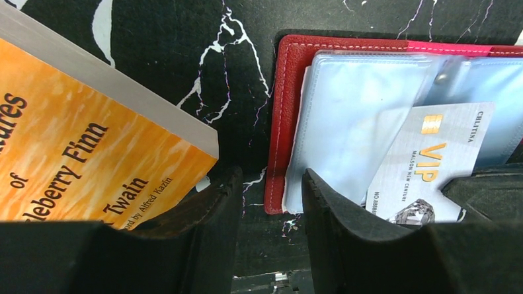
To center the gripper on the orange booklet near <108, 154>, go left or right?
left
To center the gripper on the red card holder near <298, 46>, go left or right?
right
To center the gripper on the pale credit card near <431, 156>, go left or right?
right
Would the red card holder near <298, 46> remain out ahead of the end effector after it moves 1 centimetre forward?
yes
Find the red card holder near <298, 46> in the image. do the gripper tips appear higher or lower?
lower
